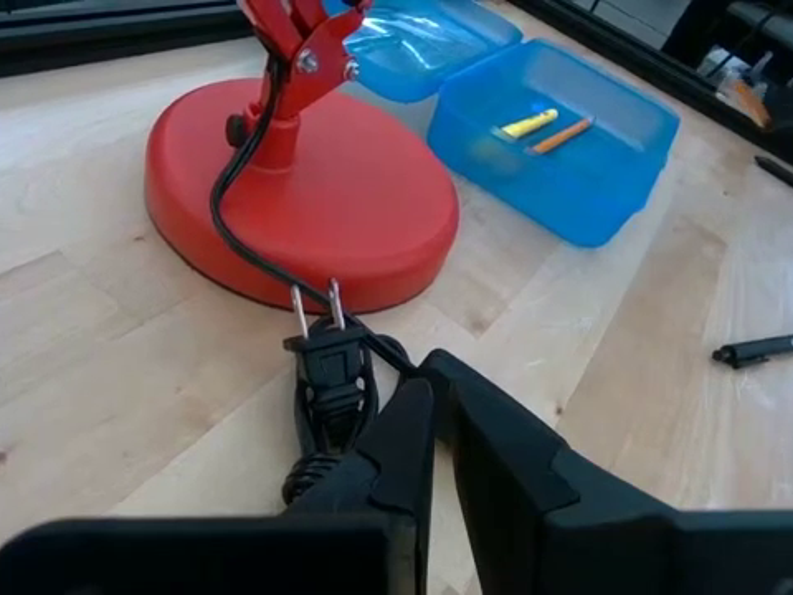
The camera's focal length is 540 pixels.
Suppose the picture is drawn on a screen starting at its bottom row. Which shows up first, the orange pencil seen at <559, 139> or the black pen seen at <739, 354>?
the black pen
If you stood opposite the camera facing the lens, which side is the yellow marker seen at <531, 124> on, right or left?
left
If the black pen seen at <739, 354> is dragged toward the yellow marker seen at <531, 124>, which side of the black pen seen at <739, 354> trails, left or right?
right
If the camera pans left, will the black pen seen at <739, 354> drift toward the middle of the frame?
no
Trimming one side off the image so that the orange pencil seen at <559, 139> is cut out, which side goes, the right or left?
right
With respect to the orange pencil seen at <559, 139>, does a leftward slide of the gripper in the camera image move it away from it or toward it?
away from it
